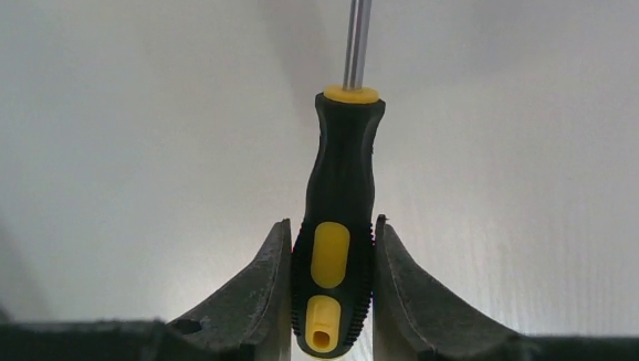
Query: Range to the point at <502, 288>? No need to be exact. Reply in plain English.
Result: The point at <502, 288> is at a depth of 0.21 metres.
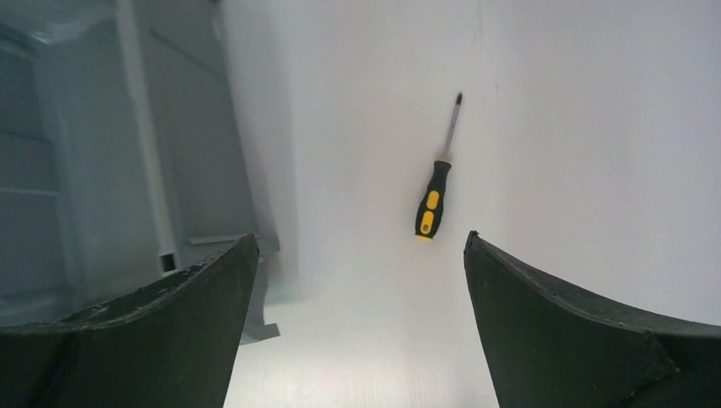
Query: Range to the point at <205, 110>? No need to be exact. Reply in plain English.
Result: The point at <205, 110> is at a depth of 0.36 metres.
